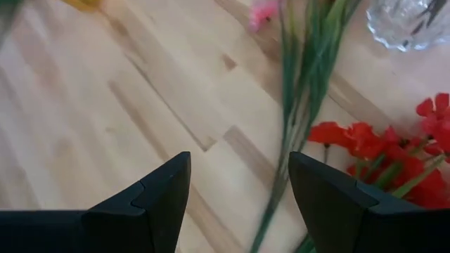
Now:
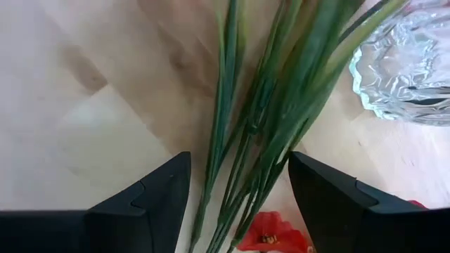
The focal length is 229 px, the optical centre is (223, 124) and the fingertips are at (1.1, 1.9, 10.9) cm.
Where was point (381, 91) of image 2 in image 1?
[396, 35]
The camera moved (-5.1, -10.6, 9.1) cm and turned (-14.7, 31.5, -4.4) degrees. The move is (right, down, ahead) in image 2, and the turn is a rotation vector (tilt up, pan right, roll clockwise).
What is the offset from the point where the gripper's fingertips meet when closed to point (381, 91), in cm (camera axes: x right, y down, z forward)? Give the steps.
Same point in image 1: (396, 35)
Lens distortion: small
With the camera's turn undone = (396, 35) rotated by (14.7, -31.5, 4.4) degrees = (262, -4)
Parallax in x = 262 - 381 = -119 px
Pixels from centre = 262 - 223 = 39 px
Depth = (focal length * move right - pixels from centre * move ahead) / parallax = (229 * (-5.1) - 39 * 9.1) / (-119) = (-1167.9 - 354.9) / (-119) = -1522.8 / (-119) = 12.8 cm
Right of the camera = (x - centre x) * depth / focal length = (381 - 223) * 12.8 / 229 = 8.8 cm
Down from the camera = (y - centre y) * depth / focal length = (91 - 124) * 12.8 / 229 = -1.8 cm
Offset = (right, down, depth) - fingertips = (8.8, -1.8, 12.8) - (1.1, 1.9, 10.9) = (7.7, -3.7, 1.9) cm
Is that point where the fingertips would close? no
